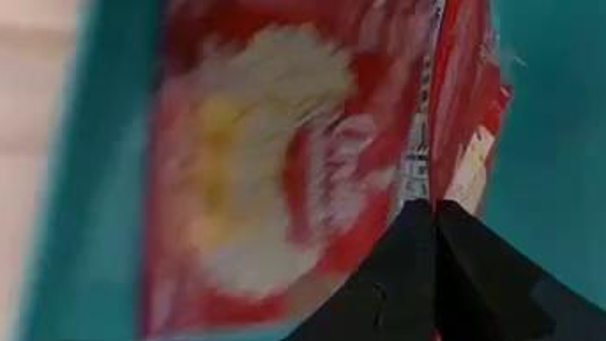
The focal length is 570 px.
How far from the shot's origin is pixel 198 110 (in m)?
0.216

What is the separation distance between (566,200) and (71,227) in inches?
7.56

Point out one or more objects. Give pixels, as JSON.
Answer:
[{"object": "red popcorn bag", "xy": [465, 69]}]

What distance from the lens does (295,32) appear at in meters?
0.210

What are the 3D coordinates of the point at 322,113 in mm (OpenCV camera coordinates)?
(8, -22, 222)

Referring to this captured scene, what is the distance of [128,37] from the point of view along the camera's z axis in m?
0.204

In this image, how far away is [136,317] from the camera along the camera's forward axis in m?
0.252

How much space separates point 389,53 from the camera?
21.6cm

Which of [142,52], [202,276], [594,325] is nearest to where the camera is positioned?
[594,325]

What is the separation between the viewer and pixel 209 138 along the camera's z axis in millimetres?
220

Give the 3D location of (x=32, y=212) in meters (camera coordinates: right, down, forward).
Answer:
(-0.101, 0.015, 0.234)

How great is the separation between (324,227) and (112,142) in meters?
0.086

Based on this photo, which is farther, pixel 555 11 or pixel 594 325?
pixel 555 11

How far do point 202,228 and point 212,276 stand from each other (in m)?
0.020

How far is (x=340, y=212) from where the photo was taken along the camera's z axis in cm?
22.9

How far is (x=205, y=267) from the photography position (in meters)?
0.235

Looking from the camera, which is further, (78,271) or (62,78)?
(78,271)

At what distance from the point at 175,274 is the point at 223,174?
0.044m
